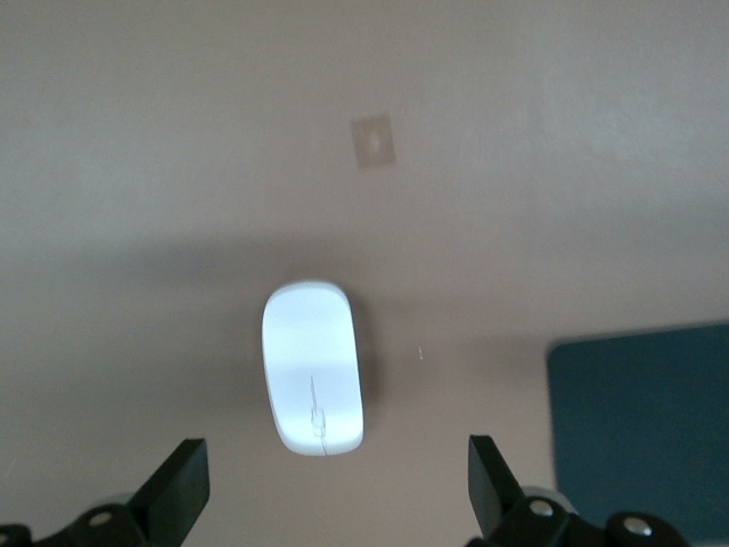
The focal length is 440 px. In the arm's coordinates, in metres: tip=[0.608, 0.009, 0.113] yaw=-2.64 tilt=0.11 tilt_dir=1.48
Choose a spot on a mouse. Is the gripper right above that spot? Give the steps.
Mouse: pixel (308, 331)
Where the gripper would land: (363, 340)
Offset right in the image ≈ -0.033 m
Offset up in the image ≈ 0.010 m
Image right, in the arm's axes = (cos(yaw), sin(yaw)) = (cos(-2.64), sin(-2.64)) = (-0.877, -0.481)
Image up, in the arm's axes = (-sin(yaw), cos(yaw)) = (0.481, -0.877)
Move = offset right × image right + offset up × image up = -0.033 × (-0.877, -0.481) + 0.010 × (0.481, -0.877) = (0.034, 0.007) m
Target = tip + move = (0.608, 0.009) + (0.034, 0.007) = (0.642, 0.016) m
Length of the move = √(0.034² + 0.007²) = 0.035 m
Lined up (within 0.02 m)? 0.035 ≥ 0.02, so no
